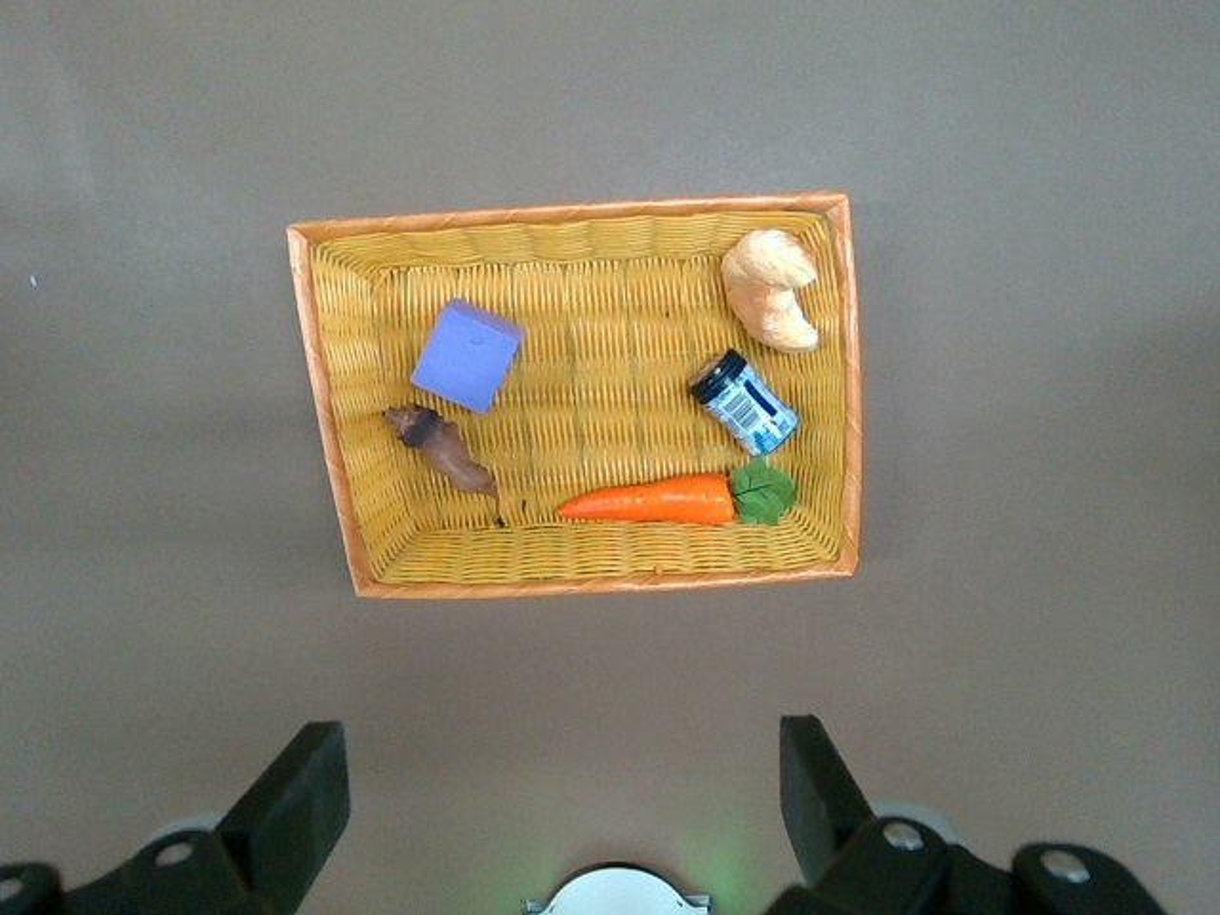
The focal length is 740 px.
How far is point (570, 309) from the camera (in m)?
0.575
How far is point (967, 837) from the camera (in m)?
0.684
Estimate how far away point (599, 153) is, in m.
0.555
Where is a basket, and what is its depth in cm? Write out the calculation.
Position in the image: (612, 286)
Opposite edges: (320, 414), (858, 383)
Size in the image = sqrt((858 - 320)^2 + (414 - 383)^2) = 539 px
Physical size ≈ 39.0 cm
Depth = focal length * physical size / size in the image = 740 * 39.0 / 539 = 53.5 cm
